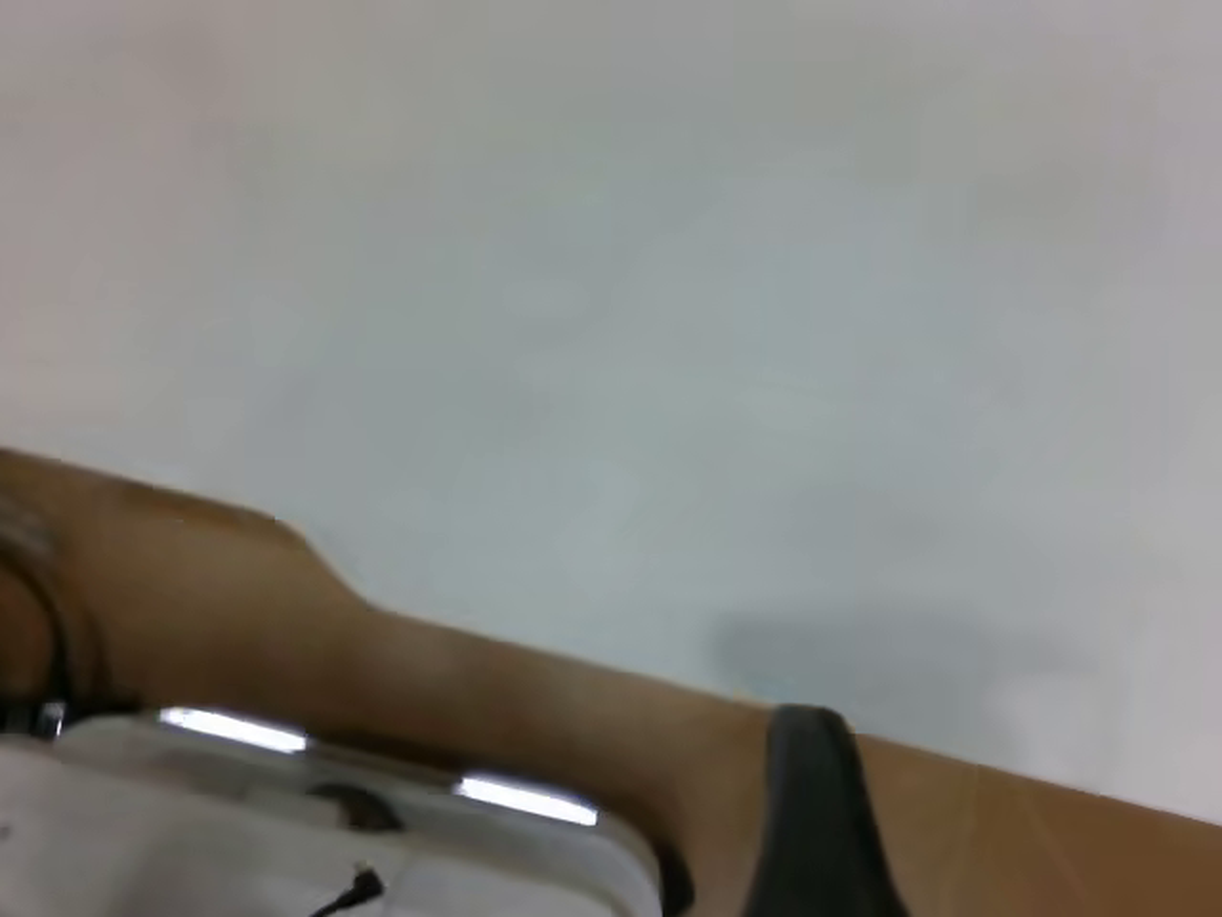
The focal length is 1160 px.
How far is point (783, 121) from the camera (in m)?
0.450
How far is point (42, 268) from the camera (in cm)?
46.1
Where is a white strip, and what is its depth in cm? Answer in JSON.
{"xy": [214, 725], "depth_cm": 43.9}
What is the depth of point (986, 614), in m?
0.428
